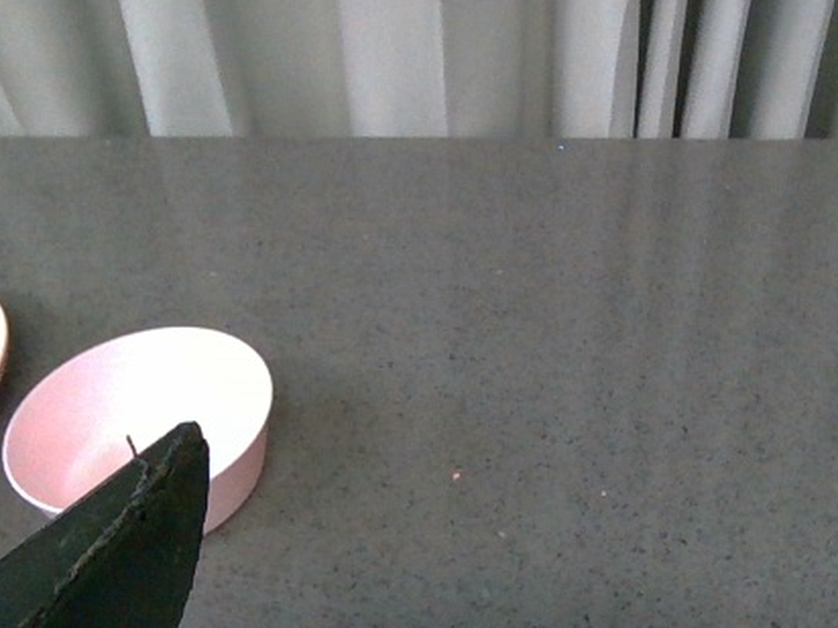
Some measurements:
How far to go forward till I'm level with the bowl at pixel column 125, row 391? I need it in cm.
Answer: Roughly 25.3 cm.
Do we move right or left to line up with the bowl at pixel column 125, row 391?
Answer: Left, I think.
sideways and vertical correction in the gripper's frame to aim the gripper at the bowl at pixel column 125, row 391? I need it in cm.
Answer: Shift 19.1 cm left and 19.7 cm down.
